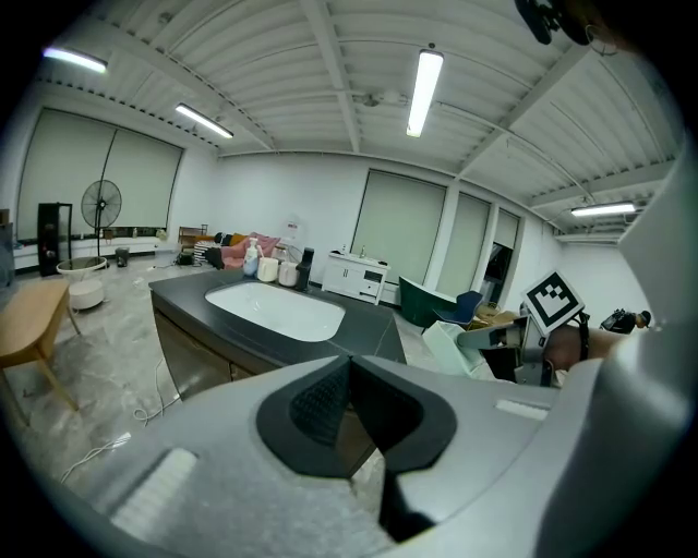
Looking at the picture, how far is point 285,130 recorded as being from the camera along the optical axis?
2425 mm

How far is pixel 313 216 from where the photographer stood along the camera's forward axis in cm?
315.9

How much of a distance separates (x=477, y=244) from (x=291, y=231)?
12.673ft

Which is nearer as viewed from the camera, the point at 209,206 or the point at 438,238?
the point at 438,238

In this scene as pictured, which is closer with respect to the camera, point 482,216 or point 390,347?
point 390,347

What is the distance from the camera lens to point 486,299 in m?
3.299

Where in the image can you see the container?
[457,347]

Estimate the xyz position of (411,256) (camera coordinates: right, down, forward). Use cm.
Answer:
(124.8, -39.3, 319.3)

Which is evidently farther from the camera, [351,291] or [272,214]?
[272,214]

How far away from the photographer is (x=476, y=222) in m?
2.881

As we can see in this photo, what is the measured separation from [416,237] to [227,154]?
4986 mm

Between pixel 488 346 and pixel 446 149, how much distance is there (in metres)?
3.283

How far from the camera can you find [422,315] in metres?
2.464

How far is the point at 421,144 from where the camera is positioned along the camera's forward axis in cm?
222.6

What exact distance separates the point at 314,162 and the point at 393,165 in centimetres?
160.9

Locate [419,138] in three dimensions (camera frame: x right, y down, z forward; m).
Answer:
(1.126, -2.230, 2.093)

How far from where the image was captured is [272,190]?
3.166 m

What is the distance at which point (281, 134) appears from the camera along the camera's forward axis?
8.486 ft
